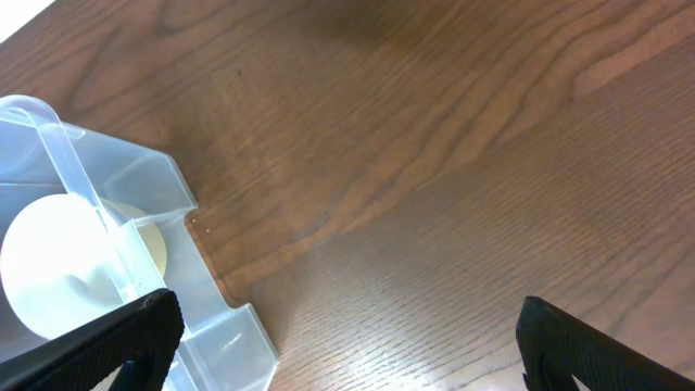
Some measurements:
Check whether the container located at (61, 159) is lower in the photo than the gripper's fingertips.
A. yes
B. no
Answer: B
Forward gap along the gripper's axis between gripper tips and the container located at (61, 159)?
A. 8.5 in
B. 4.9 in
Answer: B
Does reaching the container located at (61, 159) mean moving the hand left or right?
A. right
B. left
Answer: B
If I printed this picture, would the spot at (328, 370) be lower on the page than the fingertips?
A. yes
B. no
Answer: A
